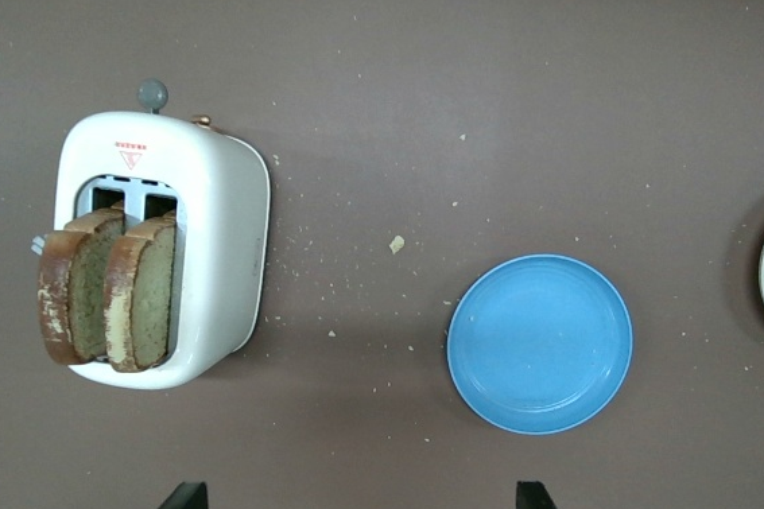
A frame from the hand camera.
1. When listing objects in order starting from the image's right edge, does the toaster at x=159, y=164 come after or before the gripper?
After.
2. If I flick the bread slice at x=73, y=261 sideways toward whichever left-or-right border of the image is farthest, does it go right or left?
Right.
3. Which way must the camera pan, right or left, for the blue plate at x=540, y=330 to leave the frame without ever passing the middle?
Left.
